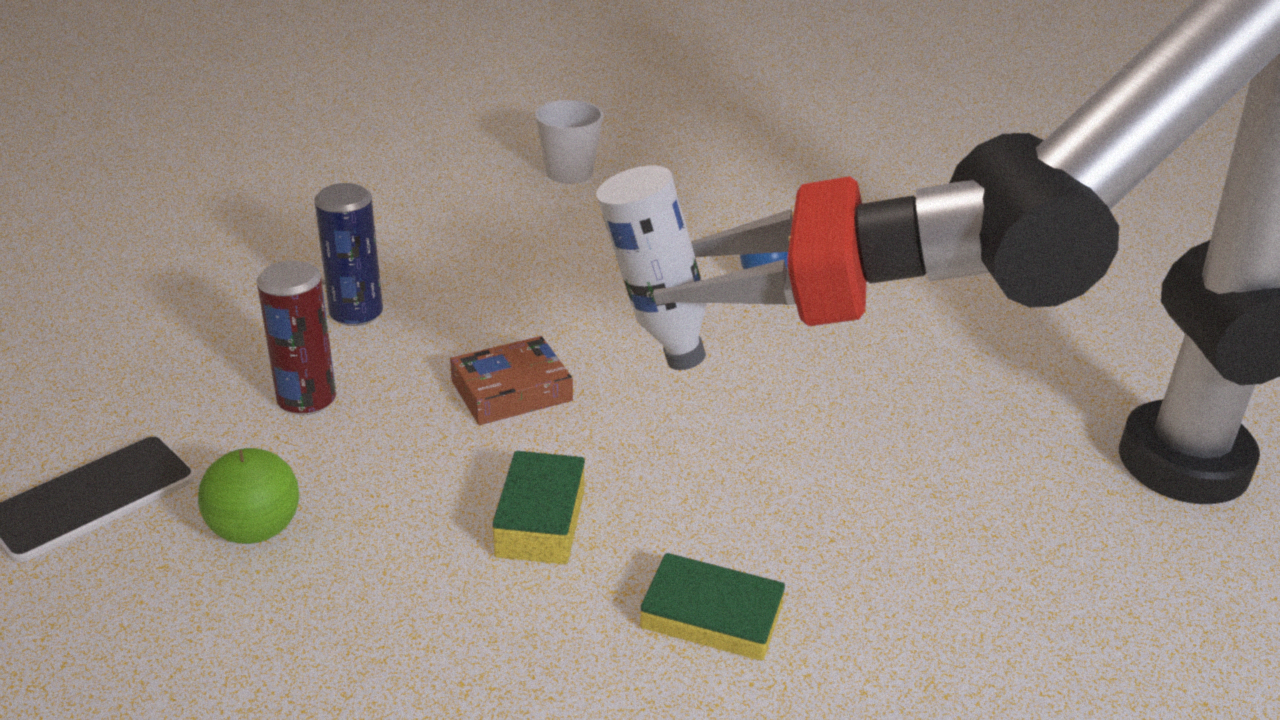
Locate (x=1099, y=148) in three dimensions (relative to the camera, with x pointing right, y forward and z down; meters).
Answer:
(0.296, 0.835, -0.136)

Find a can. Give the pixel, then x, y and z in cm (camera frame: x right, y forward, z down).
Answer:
[349,253], at (-27.4, 122.4, -10.1)

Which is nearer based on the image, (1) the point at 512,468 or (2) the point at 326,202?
(1) the point at 512,468

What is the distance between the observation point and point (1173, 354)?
4.189 ft

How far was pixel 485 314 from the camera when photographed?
1299mm

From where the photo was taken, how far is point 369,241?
1.231m

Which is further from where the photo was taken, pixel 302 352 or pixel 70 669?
pixel 302 352

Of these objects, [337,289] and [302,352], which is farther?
[337,289]

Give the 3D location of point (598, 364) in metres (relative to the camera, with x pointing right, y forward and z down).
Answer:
(-0.040, 1.235, 0.004)

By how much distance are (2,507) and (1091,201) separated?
33.52 inches

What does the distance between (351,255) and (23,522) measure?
372mm

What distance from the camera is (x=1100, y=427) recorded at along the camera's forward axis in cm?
117.7

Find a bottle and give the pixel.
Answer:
[655,257]

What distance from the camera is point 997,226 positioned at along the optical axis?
32.51 inches

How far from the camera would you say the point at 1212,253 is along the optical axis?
3.315 feet

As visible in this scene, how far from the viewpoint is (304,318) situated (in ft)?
3.603

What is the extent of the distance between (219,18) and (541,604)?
4.256 ft

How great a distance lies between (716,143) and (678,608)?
825 millimetres

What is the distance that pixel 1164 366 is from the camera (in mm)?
1260
